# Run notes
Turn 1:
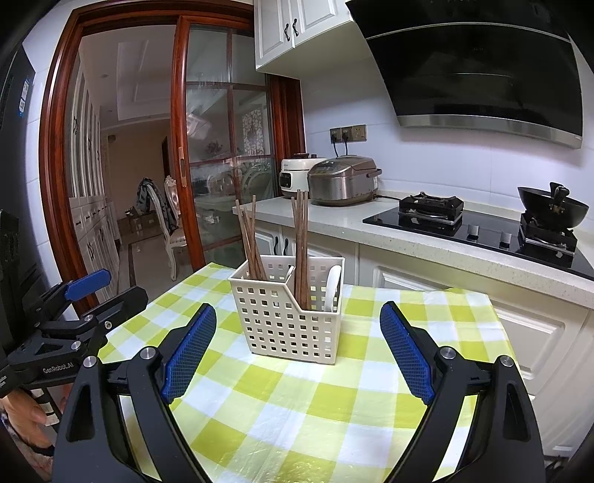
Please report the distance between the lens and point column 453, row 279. The depth is 469 mm.
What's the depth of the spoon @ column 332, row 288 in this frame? Close to 320 mm.
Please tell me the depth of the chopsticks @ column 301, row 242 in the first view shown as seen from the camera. The camera is 327 mm from the chopsticks @ column 301, row 242 in the first view shown.
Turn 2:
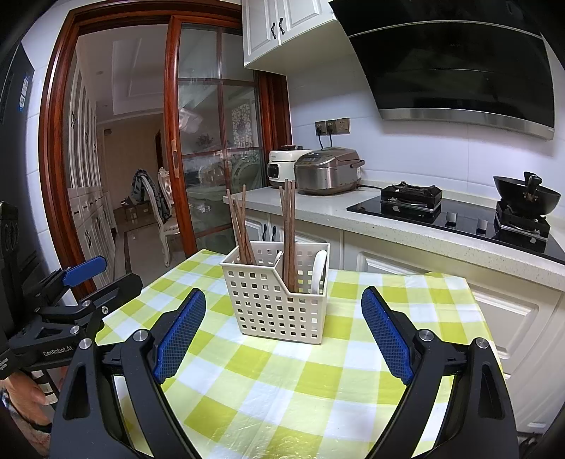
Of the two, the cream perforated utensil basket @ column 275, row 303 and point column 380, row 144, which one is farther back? Point column 380, row 144 is the farther one.
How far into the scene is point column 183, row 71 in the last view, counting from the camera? That's 962 mm.
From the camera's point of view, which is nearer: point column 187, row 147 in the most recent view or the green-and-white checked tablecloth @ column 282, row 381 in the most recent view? The closer one is the green-and-white checked tablecloth @ column 282, row 381 in the most recent view.
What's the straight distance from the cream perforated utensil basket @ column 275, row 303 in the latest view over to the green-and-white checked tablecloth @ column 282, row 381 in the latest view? Around 117 mm, point to point.
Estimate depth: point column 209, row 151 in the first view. Its depth is about 1193 mm.
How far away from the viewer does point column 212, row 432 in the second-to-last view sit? About 204 mm from the camera.
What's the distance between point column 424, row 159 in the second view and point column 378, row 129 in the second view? Roughly 293 mm.
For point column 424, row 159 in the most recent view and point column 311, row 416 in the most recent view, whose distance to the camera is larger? Point column 424, row 159 in the most recent view is the more distant one.
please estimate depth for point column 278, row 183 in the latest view It's roughly 1238 mm from the lens.
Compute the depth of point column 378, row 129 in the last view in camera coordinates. Depth: 995 mm.
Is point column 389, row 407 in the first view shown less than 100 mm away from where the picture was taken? no
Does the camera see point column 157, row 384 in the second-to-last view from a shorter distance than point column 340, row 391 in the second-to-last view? yes
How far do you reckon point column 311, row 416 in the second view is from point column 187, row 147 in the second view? Around 1347 mm.
